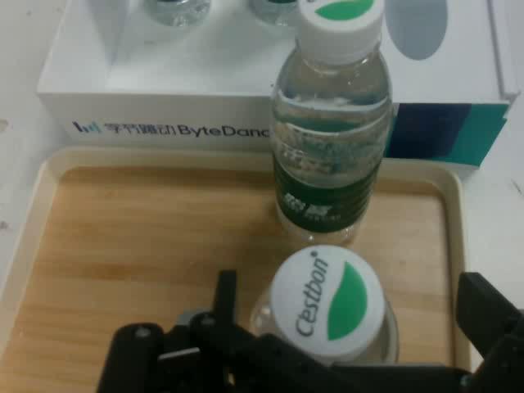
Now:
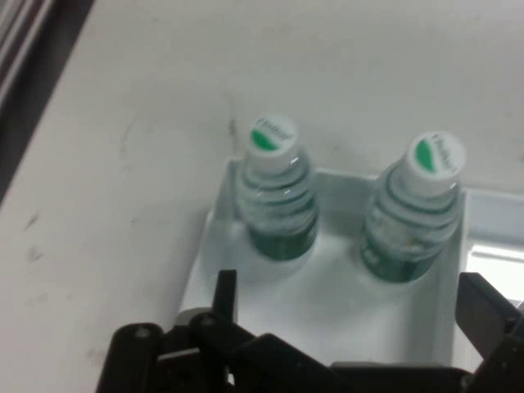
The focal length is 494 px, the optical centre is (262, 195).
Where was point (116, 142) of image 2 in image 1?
out of view
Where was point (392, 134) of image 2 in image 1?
out of view
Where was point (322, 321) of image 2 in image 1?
[220, 63]
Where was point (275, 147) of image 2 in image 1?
out of view
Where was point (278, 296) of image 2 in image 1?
[175, 49]
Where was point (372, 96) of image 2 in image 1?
out of view
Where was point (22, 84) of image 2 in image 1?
out of view
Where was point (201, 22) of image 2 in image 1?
out of view
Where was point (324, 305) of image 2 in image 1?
[221, 50]
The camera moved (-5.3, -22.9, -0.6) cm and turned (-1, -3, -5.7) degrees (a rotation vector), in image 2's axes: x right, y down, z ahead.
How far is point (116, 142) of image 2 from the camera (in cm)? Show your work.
Same point in image 1: out of view, so can't triangulate
Depth by eye: about 52.3 cm
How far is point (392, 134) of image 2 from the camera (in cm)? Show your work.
Same point in image 1: out of view, so can't triangulate
Depth by eye: about 48.8 cm
